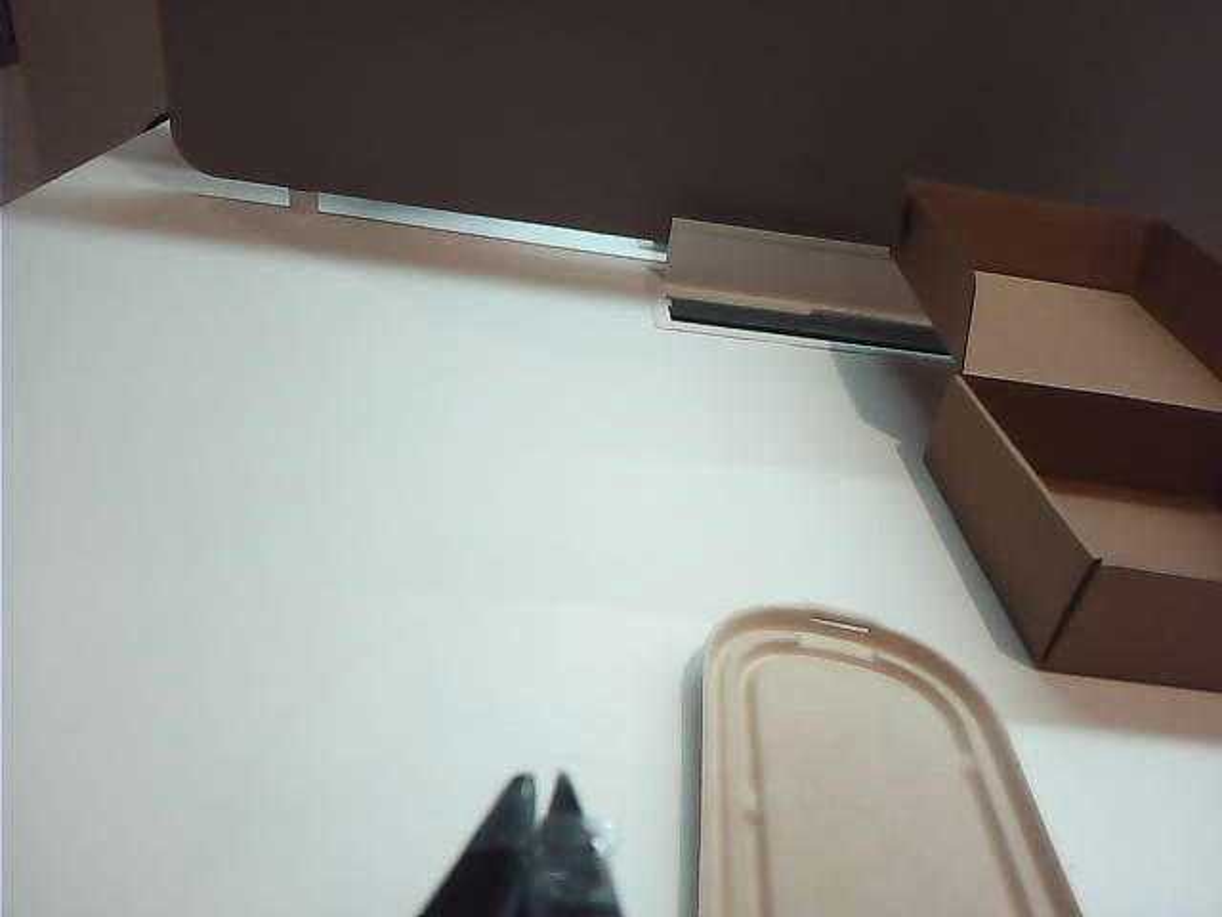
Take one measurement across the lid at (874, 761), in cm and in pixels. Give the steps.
Actual span ~ 12.9 cm
Opposite edges: (697, 761), (1018, 761)
Span in the image = 1018 - 697 = 321 px
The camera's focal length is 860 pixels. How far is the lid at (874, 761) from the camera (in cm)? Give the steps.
Depth = focal length * actual span / span in the image = 860 * 12.9 / 321 = 34.6 cm
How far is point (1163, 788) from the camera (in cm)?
35.0
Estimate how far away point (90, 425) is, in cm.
44.6
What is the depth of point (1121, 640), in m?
0.39
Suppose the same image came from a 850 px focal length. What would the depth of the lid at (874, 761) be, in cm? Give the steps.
Depth = focal length * actual span / span in the image = 850 * 12.9 / 321 = 34.2 cm
